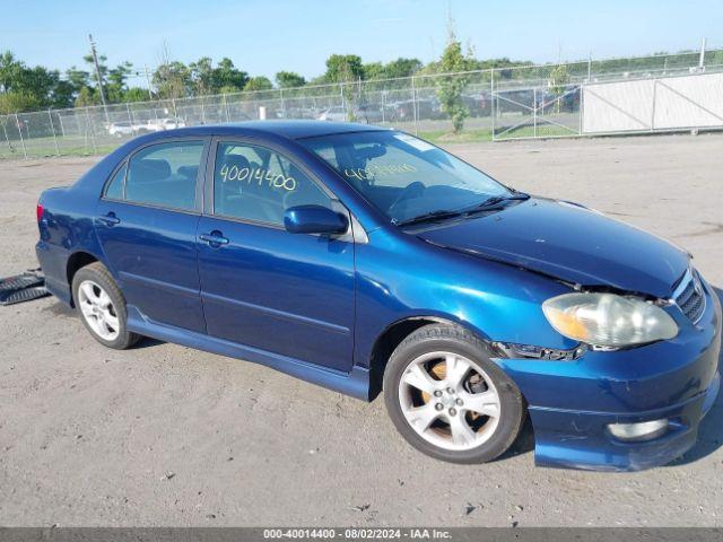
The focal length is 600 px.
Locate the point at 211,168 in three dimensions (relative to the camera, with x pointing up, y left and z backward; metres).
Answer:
(0.65, 0.96, -3.80)

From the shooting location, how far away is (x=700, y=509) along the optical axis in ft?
8.35

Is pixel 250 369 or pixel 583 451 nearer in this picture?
pixel 583 451

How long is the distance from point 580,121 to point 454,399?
18.9m

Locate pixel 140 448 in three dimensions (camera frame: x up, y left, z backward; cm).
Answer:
(-98, 121, -327)

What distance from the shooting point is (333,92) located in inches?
993

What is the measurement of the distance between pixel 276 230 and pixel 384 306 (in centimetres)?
84

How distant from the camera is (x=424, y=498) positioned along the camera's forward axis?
273 centimetres

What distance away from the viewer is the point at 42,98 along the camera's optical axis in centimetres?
7256

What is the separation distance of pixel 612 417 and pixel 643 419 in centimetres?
14

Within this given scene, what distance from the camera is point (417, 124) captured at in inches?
918

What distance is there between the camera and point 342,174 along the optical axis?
134 inches

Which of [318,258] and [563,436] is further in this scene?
[318,258]

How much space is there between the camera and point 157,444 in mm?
3305

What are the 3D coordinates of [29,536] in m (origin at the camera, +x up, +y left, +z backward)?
(-1.18, 1.47, -2.63)

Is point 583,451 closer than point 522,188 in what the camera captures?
Yes

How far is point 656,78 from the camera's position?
18.3 metres

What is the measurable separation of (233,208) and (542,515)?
2389mm

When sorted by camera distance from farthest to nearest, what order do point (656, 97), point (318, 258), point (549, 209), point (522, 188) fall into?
point (656, 97)
point (522, 188)
point (549, 209)
point (318, 258)

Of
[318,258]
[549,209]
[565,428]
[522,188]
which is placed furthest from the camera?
[522,188]

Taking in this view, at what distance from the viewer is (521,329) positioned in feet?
8.66

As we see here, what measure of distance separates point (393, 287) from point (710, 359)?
4.93 ft

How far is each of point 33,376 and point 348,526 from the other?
2849 millimetres
